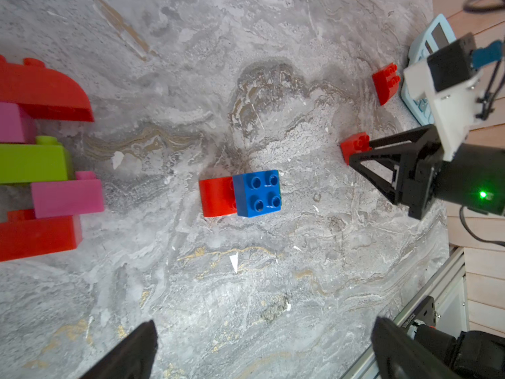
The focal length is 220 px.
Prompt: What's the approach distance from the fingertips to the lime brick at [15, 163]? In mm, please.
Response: around 54 mm

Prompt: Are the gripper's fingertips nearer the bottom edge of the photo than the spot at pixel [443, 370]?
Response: no

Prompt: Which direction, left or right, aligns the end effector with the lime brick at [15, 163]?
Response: left

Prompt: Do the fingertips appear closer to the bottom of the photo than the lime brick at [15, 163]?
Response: yes

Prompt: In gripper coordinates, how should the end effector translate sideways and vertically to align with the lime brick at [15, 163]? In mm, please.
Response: left by 133 mm, up by 52 mm

